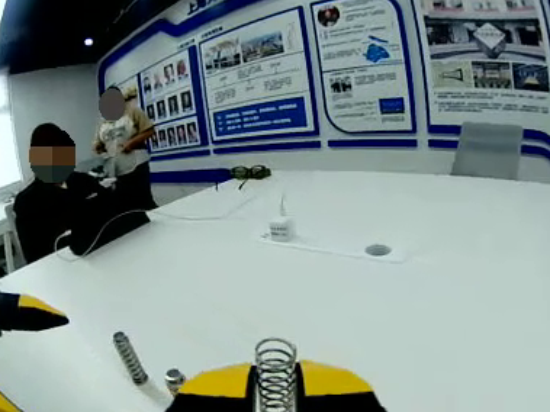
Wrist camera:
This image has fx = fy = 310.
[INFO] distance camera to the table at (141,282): 0.445 m
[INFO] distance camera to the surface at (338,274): 0.402 m
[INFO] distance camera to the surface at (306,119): 2.386 m
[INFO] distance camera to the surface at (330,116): 2.260 m
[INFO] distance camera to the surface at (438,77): 1.691 m
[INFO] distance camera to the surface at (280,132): 2.569 m
